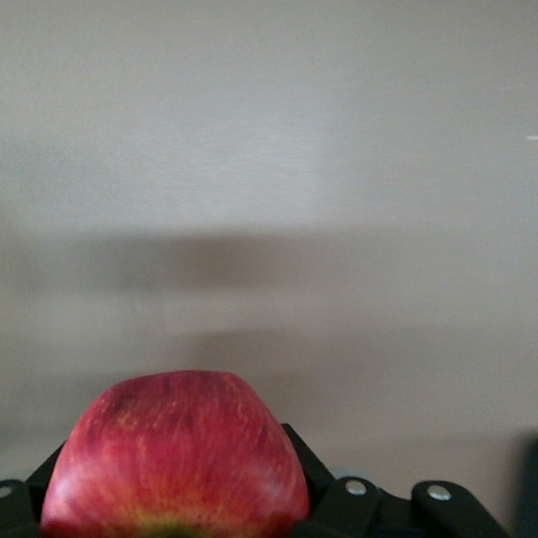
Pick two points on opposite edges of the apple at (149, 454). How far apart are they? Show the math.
Actual span ~ 5.8 cm
Edges: (59, 454), (296, 454)
Apparent span = 296 - 59 = 237 px
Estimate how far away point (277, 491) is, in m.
0.095
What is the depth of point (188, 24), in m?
0.201
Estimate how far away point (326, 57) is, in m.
0.203
